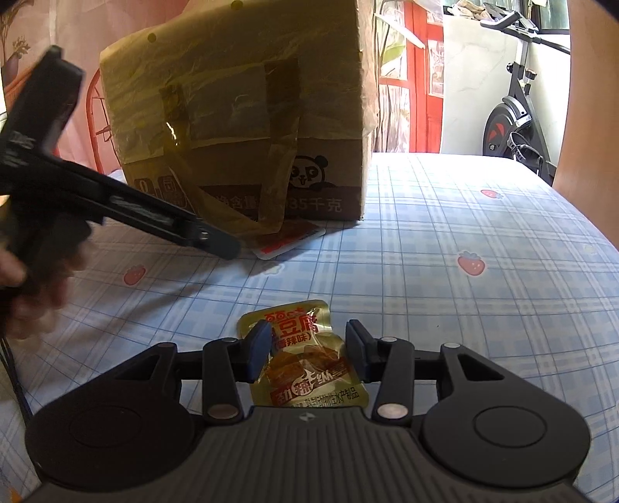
### Is the spot at pixel <427, 307> in excess of 0.096 m from the lens?
[a] No
[b] Yes
b

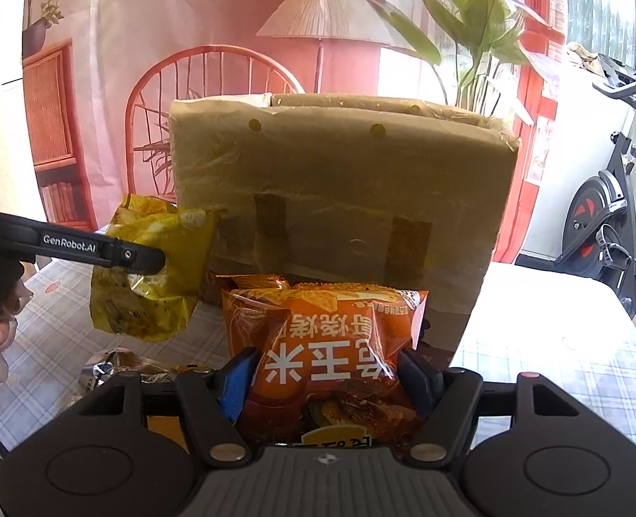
### Is the spot at pixel <367, 22> in excess of 0.7 m from the lens?
[a] Yes
[b] No
b

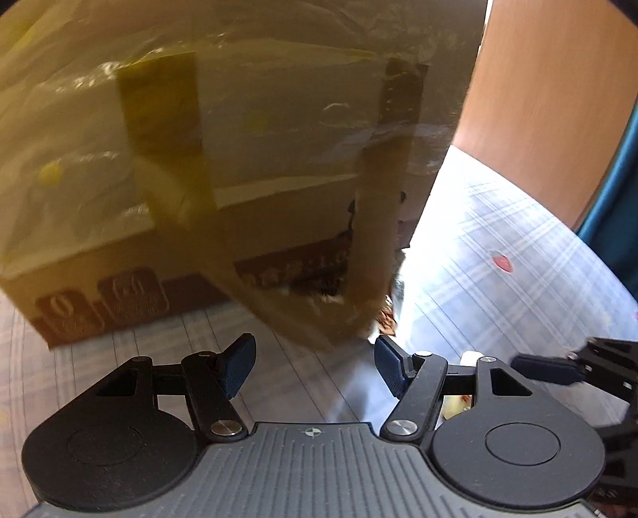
### Is the spot at pixel <375, 328> in excess of 0.1 m from the lens?
[a] No
[b] Yes
b

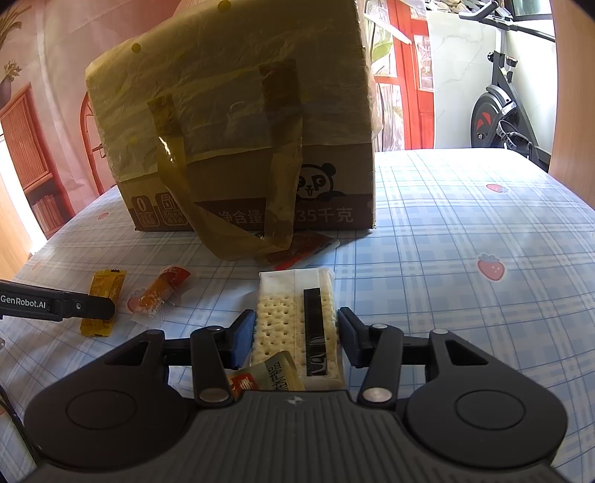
### Is the spot at pixel <378, 317> in excess of 0.4 m from the lens?
[a] Yes
[b] No
b

